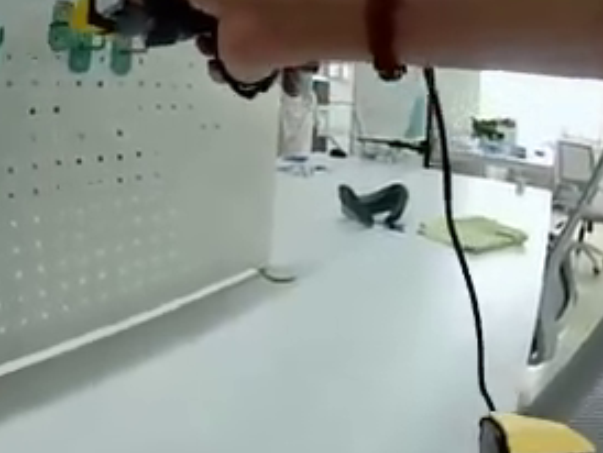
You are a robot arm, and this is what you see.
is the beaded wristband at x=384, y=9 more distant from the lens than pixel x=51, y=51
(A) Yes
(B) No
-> B
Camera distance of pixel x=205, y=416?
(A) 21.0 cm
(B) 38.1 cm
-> B
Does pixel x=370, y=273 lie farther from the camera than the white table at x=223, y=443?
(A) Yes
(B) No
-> A
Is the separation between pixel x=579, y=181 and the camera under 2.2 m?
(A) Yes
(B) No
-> B
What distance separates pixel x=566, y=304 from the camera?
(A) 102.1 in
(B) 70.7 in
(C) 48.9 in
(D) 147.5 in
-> C
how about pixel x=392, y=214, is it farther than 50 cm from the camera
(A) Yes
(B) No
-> A
